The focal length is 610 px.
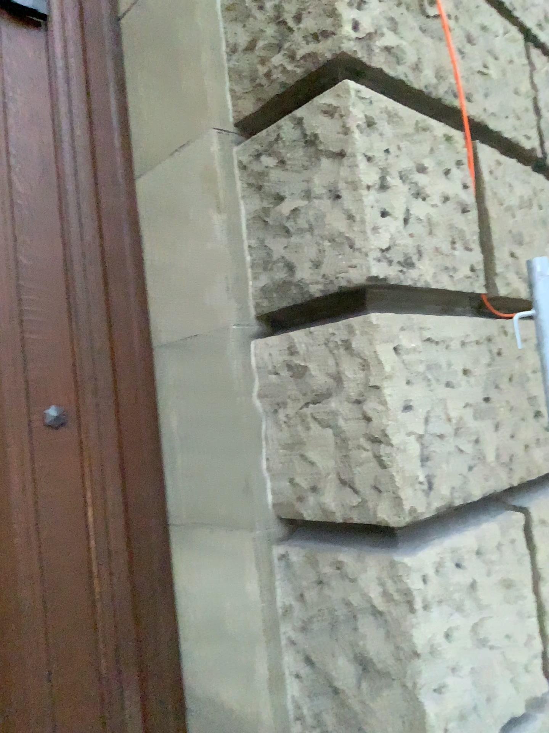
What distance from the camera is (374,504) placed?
4.15 ft

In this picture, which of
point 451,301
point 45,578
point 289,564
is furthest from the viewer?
point 451,301

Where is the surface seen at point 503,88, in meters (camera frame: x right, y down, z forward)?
(0.77, -0.90, 2.03)

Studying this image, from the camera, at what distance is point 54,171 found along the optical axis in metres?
1.69

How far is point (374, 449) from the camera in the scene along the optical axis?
49.8 inches

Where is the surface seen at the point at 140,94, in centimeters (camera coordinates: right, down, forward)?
(-38, -76, 175)

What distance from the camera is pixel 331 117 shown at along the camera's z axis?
134 centimetres

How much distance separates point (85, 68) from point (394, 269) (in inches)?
44.7

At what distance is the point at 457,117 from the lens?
5.59 feet

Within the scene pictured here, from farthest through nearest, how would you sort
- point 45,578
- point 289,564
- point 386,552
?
1. point 45,578
2. point 289,564
3. point 386,552

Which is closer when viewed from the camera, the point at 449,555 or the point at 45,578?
the point at 449,555

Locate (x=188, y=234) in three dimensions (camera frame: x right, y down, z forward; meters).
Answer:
(-0.22, -0.32, 1.59)

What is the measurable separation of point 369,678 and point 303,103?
130 centimetres

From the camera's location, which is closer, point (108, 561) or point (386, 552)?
point (386, 552)

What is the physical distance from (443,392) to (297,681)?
0.76m

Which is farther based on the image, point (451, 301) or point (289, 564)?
point (451, 301)

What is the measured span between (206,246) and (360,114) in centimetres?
49

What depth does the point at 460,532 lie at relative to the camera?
1.39m

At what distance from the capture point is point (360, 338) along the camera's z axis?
1284 mm

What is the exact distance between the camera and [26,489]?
1531 millimetres

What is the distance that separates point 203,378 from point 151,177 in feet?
2.00

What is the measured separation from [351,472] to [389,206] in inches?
23.8

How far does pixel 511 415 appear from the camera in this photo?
1663mm
